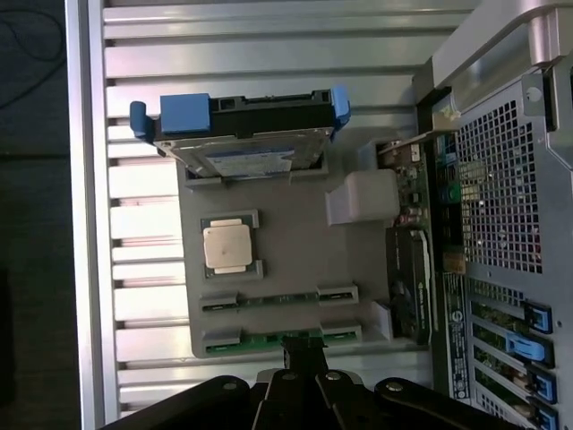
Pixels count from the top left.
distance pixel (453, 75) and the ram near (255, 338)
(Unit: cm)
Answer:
28.1cm
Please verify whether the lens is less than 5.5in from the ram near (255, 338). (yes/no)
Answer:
No
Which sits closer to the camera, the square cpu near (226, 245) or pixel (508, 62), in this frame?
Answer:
Pixel (508, 62)
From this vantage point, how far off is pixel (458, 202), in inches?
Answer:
11.9in
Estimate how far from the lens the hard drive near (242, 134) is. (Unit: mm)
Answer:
194mm
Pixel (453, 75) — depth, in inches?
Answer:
10.8in
